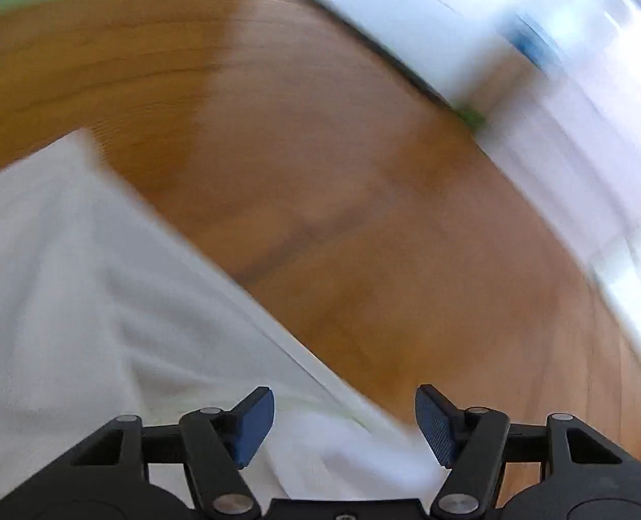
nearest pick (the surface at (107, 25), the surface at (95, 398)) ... The surface at (95, 398).
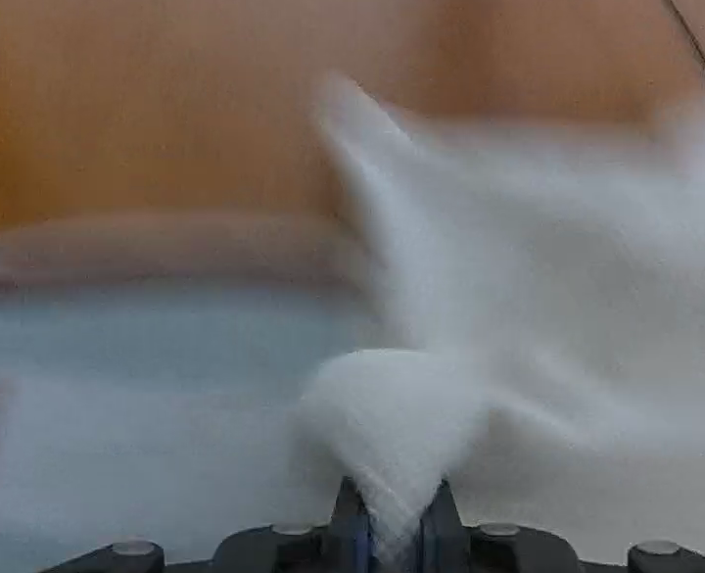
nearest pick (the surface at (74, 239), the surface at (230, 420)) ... The surface at (230, 420).
